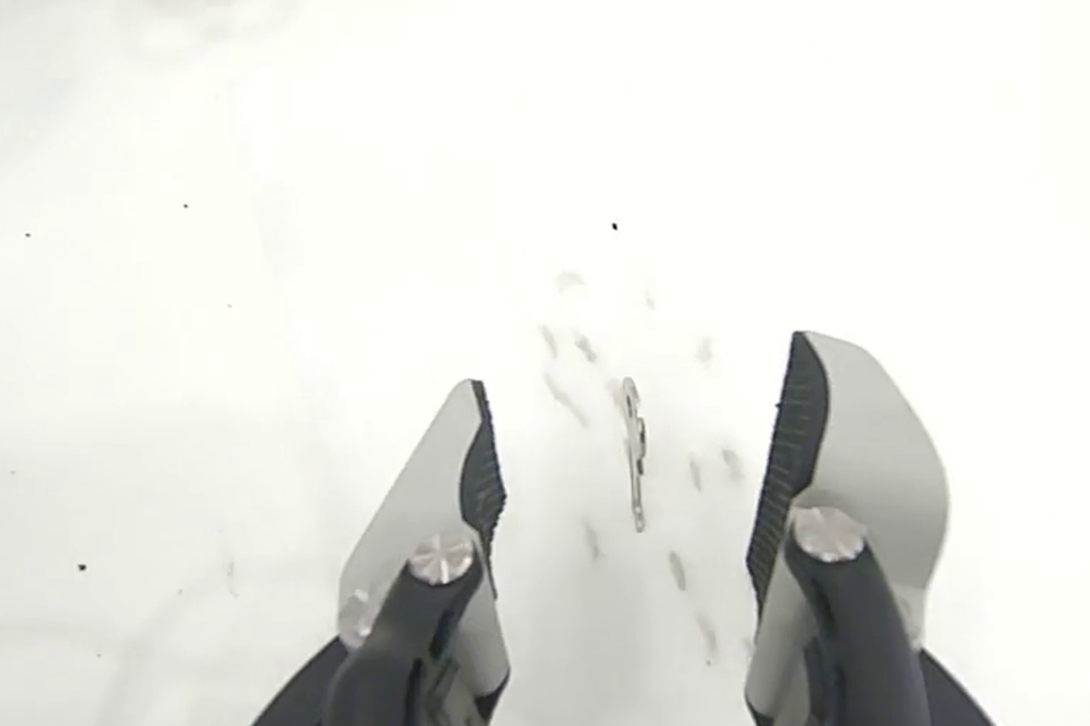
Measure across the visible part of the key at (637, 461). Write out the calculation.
Real span: about 3.8 cm
Edge pixels: (630, 378), (644, 529)
Apparent span = sqrt((644 - 630)^2 + (529 - 378)^2) = 152 px
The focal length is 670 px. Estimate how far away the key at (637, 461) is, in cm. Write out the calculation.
Depth = focal length * real span / apparent span = 670 * 3.8 / 152 = 16.8 cm
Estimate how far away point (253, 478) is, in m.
0.171
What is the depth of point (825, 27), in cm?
19.7
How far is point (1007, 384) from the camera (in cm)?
16.8
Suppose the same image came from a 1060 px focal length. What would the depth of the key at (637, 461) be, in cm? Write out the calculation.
Depth = focal length * real span / apparent span = 1060 * 3.8 / 152 = 26.5 cm
